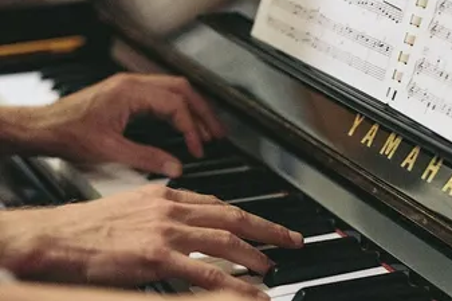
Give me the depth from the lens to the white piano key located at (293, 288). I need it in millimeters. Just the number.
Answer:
875
